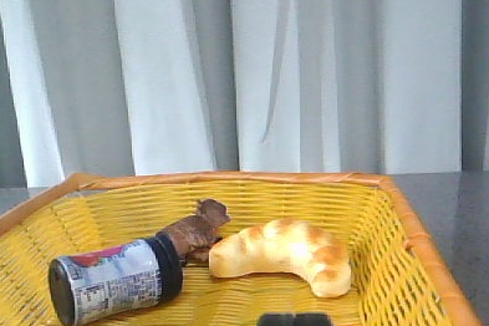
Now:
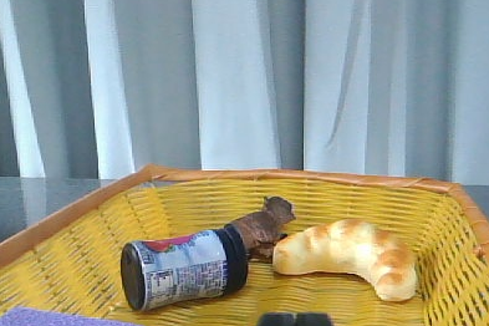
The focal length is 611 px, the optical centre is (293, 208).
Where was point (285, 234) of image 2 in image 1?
[220, 237]
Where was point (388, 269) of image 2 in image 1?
[323, 266]
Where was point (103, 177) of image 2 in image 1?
[32, 185]
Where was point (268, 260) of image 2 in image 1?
[204, 264]
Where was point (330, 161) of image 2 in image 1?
[265, 156]
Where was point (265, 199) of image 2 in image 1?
[198, 203]
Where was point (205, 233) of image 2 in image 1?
[136, 243]
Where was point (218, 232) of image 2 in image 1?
[149, 240]
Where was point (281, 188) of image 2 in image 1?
[215, 190]
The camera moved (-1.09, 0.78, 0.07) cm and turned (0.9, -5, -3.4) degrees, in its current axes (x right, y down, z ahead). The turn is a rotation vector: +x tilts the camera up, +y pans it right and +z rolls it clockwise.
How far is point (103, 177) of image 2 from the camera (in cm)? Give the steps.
Match in image 1: (32, 185)
Lens distortion: small
Corrected for the turn = (32, 185) rotated by (-0.9, 5, 3.4) degrees = (95, 182)
Shift in x = 95 - 103 = -8 px, too small to triangulate
Depth ~ 80.4 cm
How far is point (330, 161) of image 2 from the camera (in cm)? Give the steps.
Match in image 1: (265, 156)
Lens distortion: small
Corrected for the turn = (265, 156) rotated by (-0.9, 5, 3.4) degrees = (321, 166)
Shift in x = 321 - 330 = -9 px, too small to triangulate
Depth ~ 76.6 cm
